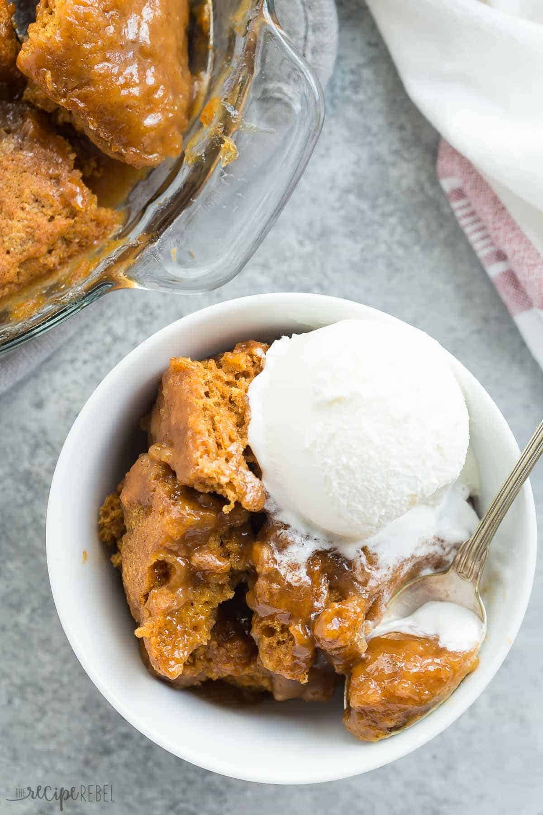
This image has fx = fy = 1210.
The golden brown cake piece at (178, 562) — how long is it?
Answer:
Somewhere around 5.1 centimetres.
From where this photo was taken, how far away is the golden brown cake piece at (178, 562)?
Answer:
Approximately 29.7 centimetres.
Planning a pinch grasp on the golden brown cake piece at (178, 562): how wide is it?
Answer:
The golden brown cake piece at (178, 562): about 3.1 centimetres.
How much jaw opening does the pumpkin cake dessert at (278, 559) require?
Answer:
roughly 9.6 centimetres
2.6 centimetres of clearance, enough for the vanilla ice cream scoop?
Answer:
No
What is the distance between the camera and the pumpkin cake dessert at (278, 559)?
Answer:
Close to 30.0 centimetres.
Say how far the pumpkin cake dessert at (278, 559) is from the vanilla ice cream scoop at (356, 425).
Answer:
Roughly 3.9 centimetres.
